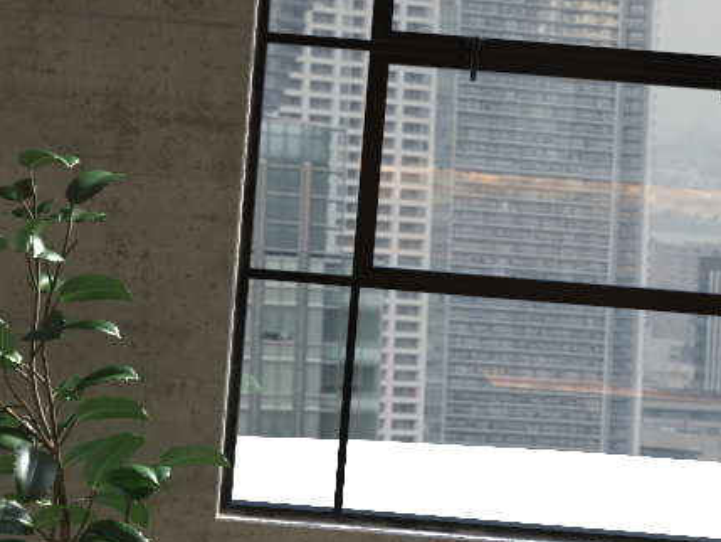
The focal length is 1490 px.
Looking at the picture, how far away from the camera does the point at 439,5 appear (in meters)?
3.92

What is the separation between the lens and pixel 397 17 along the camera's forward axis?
3.92m

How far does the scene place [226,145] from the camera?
387 cm

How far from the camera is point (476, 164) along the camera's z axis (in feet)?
12.9

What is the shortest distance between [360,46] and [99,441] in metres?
1.24

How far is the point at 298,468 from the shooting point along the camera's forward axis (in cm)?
399

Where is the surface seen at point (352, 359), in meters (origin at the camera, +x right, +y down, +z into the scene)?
(-0.02, 0.23, 3.97)

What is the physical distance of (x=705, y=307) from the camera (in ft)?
13.0

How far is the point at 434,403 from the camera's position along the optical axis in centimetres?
398

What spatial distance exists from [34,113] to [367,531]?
1393 mm

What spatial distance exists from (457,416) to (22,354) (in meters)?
1.16

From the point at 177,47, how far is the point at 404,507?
53.3 inches

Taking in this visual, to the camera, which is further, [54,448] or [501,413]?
[501,413]

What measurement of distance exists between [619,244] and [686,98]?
0.42 m

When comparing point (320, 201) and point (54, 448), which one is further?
point (320, 201)

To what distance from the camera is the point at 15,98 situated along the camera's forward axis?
3.86m

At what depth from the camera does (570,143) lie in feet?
12.9

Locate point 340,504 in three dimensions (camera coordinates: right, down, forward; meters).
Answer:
(-0.05, 0.62, 3.99)

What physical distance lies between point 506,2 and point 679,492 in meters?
1.38

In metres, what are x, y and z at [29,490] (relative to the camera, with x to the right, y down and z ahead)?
(-0.71, 0.47, 3.19)
